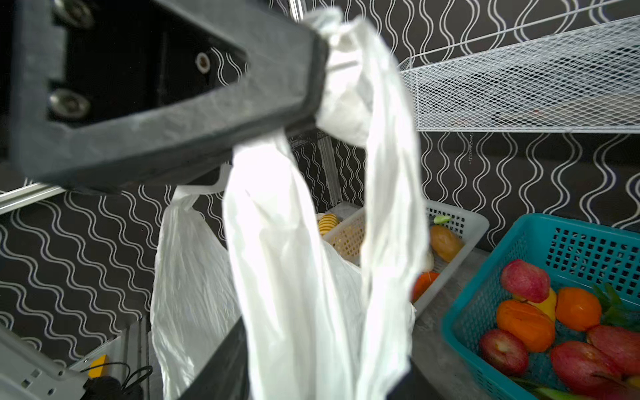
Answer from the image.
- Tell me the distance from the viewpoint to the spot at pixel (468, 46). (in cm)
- I'd estimate 43.1 centimeters.
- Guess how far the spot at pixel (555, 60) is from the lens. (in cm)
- About 26.1 centimeters.
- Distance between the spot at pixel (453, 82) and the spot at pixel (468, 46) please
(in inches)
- ~6.0 inches
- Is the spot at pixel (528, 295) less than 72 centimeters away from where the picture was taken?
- Yes.
